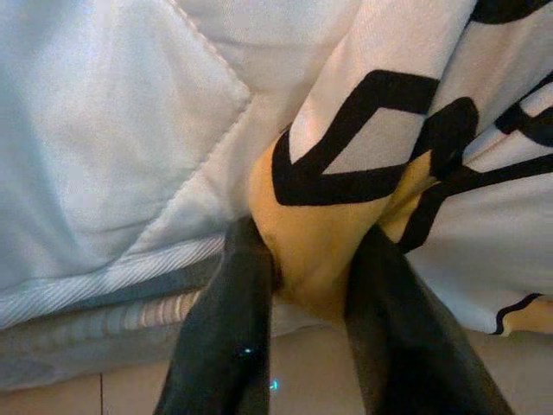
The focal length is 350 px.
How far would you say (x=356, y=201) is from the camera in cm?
7.0

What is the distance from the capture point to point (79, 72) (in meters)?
0.080

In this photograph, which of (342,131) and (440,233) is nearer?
(342,131)

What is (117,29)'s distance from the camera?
0.076 metres

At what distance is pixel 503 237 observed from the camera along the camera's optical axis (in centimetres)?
9.7

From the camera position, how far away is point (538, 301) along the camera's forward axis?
0.094 metres

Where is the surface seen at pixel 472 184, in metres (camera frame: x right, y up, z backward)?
(0.047, 0.005, -0.084)

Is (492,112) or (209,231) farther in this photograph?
(209,231)

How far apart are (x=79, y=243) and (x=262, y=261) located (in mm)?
58

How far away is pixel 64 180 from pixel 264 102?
0.179ft

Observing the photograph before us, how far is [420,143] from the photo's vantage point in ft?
0.238

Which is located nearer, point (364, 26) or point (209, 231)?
point (364, 26)

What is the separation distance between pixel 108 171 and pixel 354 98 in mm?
61

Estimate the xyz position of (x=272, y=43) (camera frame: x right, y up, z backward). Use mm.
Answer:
(-1, 35, -76)

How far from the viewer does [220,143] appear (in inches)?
3.42

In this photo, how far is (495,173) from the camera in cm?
8.3

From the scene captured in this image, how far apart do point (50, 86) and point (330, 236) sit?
0.072 metres

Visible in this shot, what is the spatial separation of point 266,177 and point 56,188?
57mm

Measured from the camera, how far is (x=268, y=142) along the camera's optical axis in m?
0.087

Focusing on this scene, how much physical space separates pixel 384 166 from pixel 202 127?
4.4 centimetres

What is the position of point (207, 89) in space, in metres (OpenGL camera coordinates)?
(-0.016, 0.027, -0.081)
